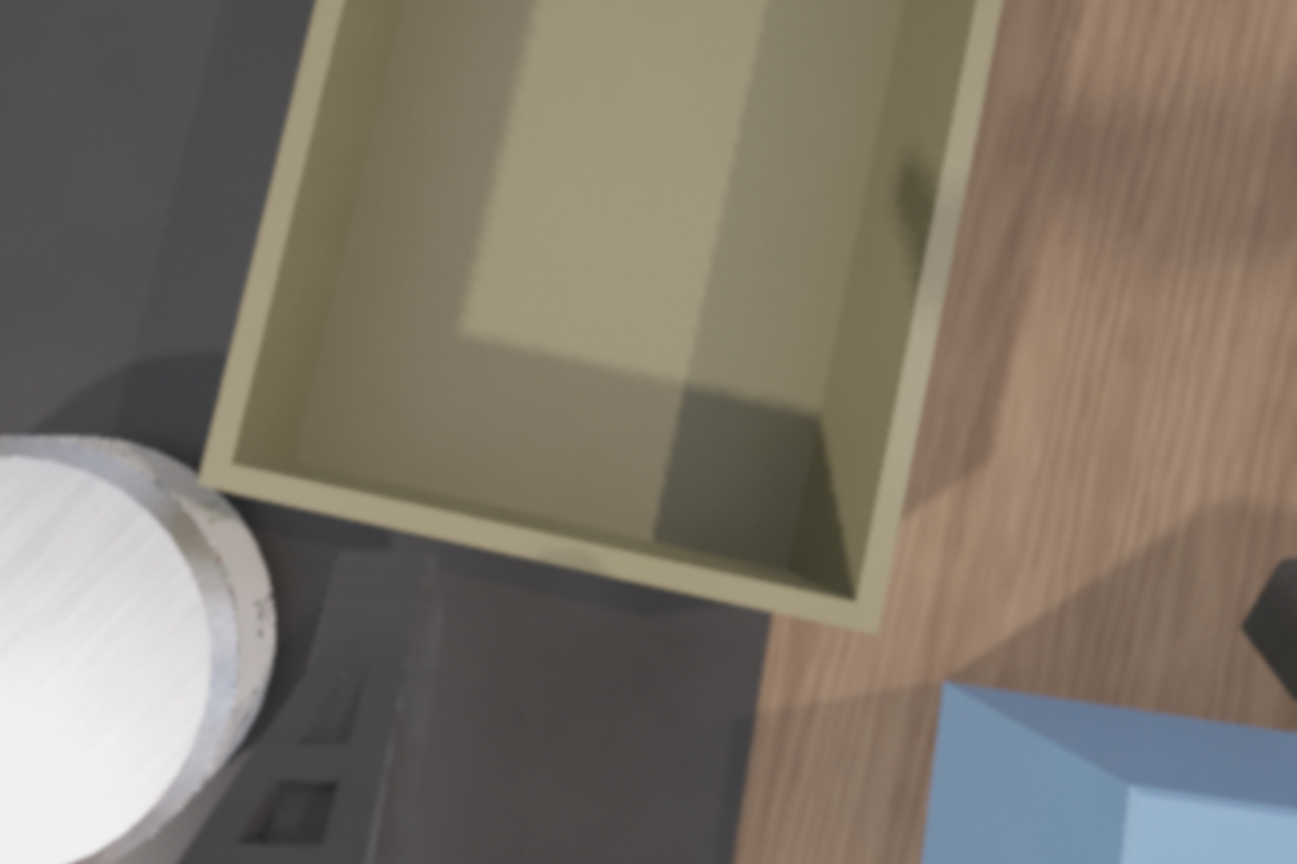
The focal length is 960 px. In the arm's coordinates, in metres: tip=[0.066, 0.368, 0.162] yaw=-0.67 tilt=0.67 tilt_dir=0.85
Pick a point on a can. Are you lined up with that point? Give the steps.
Can: pixel (33, 654)
Going straight down, the gripper lands at: (660, 508)
Offset right in the image ~ -0.123 m
Offset up in the image ~ -0.026 m
Image right, in the arm's axes = (cos(yaw), sin(yaw)) = (cos(-0.67), sin(-0.67)) = (0.784, -0.621)
Image up, in the arm's axes = (-sin(yaw), cos(yaw)) = (0.621, 0.784)
Move = offset right * image right + offset up * image up = -0.123 * (0.784, -0.621) + (-0.026) * (0.621, 0.784) = (-0.113, 0.056) m
Target = tip + move = (0.066, 0.368) + (-0.113, 0.056) = (-0.047, 0.424) m
Length of the move = sqrt((-0.113)**2 + 0.056**2) = 0.126 m
Lined up (within 0.02 m)? 0.126 >= 0.02, so no
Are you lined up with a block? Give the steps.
Block: pixel (1104, 830)
Going straight down, the gripper lands at: (660, 508)
Offset right in the image ~ 0.064 m
Offset up in the image ~ -0.049 m
Image right, in the arm's axes = (cos(yaw), sin(yaw)) = (cos(-0.67), sin(-0.67)) = (0.784, -0.621)
Image up, in the arm's axes = (-sin(yaw), cos(yaw)) = (0.621, 0.784)
Move = offset right * image right + offset up * image up = 0.064 * (0.784, -0.621) + (-0.049) * (0.621, 0.784) = (0.020, -0.078) m
Target = tip + move = (0.066, 0.368) + (0.020, -0.078) = (0.086, 0.290) m
Length of the move = sqrt(0.020**2 + (-0.078)**2) = 0.081 m
Lined up (within 0.02 m)? 0.081 >= 0.02, so no
